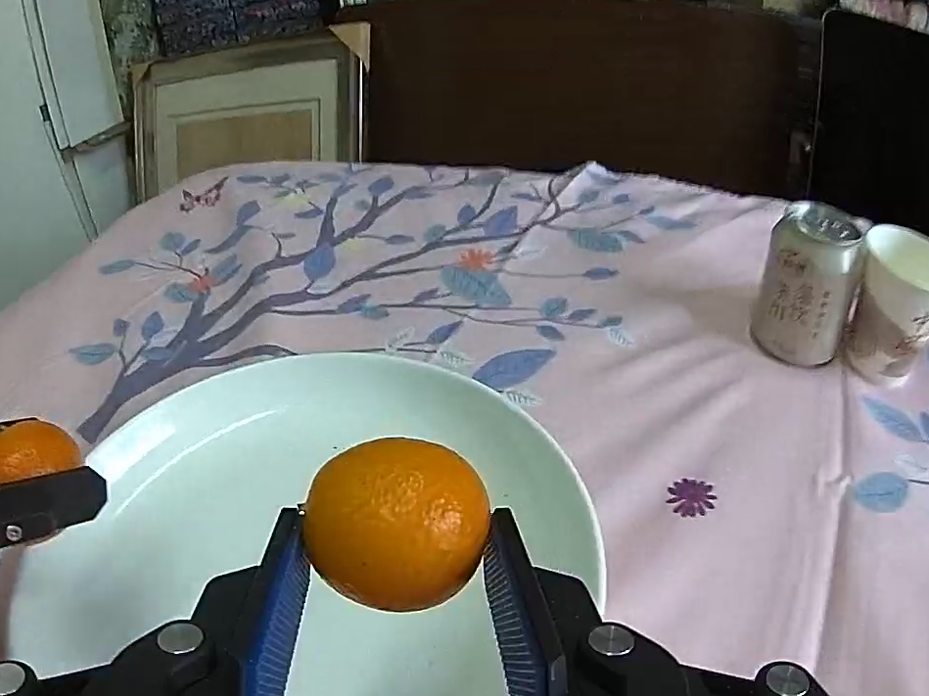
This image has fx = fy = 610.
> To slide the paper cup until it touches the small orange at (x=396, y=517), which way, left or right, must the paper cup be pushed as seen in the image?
left
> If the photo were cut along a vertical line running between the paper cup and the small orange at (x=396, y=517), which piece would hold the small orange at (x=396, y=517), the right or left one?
left
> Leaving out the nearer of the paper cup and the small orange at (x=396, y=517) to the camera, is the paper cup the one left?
yes
